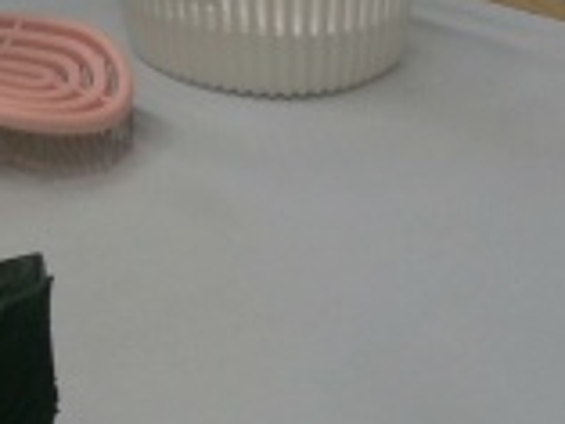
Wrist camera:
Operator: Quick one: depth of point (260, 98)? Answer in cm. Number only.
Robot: 36.8
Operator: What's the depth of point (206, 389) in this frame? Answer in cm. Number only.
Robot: 21.2
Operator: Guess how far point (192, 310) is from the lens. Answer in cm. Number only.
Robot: 24.1
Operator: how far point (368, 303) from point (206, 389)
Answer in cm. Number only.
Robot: 5.9
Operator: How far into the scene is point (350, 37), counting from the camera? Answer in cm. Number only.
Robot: 35.5
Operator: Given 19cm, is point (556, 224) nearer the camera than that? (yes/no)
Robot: No.
